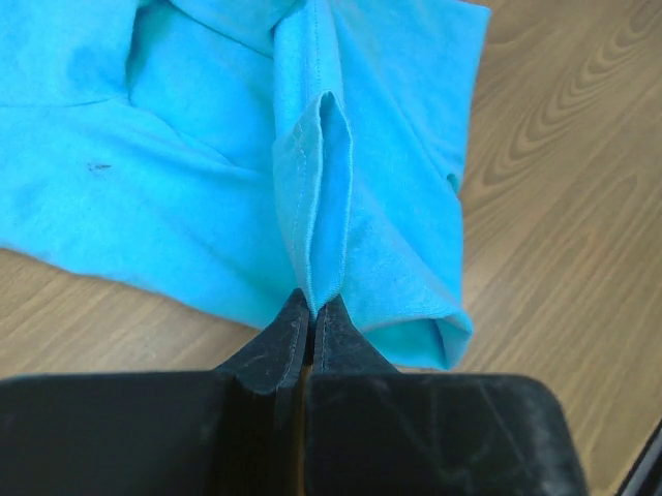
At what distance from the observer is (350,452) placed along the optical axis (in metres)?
0.030

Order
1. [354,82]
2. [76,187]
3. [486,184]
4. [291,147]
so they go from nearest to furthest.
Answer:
1. [291,147]
2. [76,187]
3. [354,82]
4. [486,184]

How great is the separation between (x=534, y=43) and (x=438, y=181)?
0.154m

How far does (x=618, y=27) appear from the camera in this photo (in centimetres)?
31.7

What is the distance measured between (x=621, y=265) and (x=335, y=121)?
0.232 meters

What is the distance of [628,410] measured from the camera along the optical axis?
0.825ft

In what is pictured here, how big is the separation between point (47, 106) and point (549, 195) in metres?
0.300

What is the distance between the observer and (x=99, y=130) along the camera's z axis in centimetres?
20.7

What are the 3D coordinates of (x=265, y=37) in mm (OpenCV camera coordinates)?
(-40, -126, 235)

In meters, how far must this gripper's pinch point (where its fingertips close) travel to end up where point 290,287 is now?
0.063

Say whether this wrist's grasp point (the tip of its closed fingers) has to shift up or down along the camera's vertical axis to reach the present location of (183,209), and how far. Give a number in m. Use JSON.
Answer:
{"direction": "up", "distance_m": 0.039}

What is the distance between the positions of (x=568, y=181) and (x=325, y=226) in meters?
0.215

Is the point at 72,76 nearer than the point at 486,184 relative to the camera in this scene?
Yes

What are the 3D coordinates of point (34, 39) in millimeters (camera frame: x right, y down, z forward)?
(-154, -110, 206)

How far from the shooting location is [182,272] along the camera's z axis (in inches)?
7.87

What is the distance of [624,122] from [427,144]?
173 millimetres

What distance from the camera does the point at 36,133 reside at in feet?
0.656

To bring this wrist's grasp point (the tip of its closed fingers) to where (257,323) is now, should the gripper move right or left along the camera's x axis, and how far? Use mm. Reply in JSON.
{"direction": "left", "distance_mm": 33}

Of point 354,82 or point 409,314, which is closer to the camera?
point 409,314

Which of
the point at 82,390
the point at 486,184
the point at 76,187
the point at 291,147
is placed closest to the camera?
the point at 82,390

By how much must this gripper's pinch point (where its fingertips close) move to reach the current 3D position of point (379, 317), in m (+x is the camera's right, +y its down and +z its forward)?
(0.025, 0.010, 0.019)

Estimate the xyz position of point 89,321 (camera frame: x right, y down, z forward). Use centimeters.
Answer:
(-11.8, 3.3, 19.4)

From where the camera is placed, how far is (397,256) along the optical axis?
0.595ft

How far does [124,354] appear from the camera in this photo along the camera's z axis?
19.5 centimetres

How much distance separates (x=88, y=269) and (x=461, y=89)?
0.242m

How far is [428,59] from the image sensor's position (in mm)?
264

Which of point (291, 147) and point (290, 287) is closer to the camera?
point (291, 147)
